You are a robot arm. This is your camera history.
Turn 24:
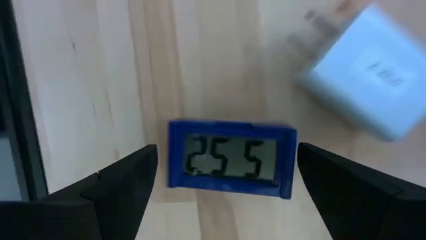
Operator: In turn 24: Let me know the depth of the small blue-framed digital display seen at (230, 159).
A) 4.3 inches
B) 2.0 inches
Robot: A) 4.3 inches
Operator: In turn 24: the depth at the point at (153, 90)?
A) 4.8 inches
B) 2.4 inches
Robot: A) 4.8 inches
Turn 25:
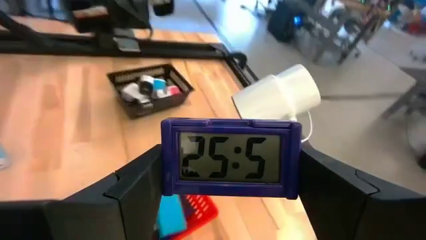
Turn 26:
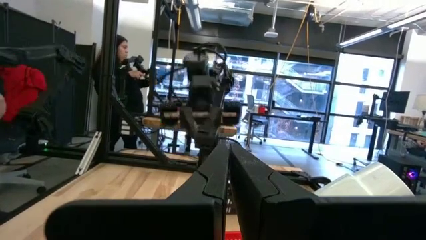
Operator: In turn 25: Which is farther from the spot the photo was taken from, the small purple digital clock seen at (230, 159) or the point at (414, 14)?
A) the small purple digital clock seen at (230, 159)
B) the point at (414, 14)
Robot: B) the point at (414, 14)
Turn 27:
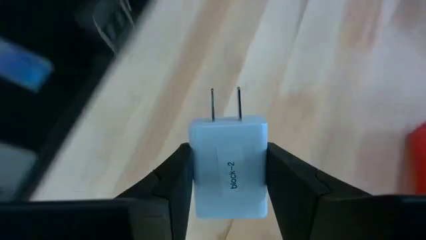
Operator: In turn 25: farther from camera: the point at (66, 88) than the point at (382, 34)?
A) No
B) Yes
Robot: A) No
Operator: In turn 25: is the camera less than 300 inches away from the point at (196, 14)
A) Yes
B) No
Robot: A) Yes
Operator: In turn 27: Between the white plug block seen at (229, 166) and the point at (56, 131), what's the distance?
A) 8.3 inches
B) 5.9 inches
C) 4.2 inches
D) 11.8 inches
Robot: A) 8.3 inches
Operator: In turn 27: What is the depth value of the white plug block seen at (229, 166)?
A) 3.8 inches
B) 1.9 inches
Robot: A) 3.8 inches
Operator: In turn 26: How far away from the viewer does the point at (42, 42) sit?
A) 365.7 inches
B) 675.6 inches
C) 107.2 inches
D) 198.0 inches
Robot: C) 107.2 inches
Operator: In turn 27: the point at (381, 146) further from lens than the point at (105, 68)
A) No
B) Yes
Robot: A) No
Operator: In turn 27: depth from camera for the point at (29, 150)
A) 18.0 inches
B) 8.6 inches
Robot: B) 8.6 inches
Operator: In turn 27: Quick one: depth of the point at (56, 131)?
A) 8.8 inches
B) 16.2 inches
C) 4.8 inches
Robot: A) 8.8 inches
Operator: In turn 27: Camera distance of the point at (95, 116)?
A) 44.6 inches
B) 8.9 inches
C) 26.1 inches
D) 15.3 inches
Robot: B) 8.9 inches
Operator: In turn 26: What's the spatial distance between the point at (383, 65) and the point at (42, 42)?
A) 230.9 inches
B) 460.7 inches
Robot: A) 230.9 inches
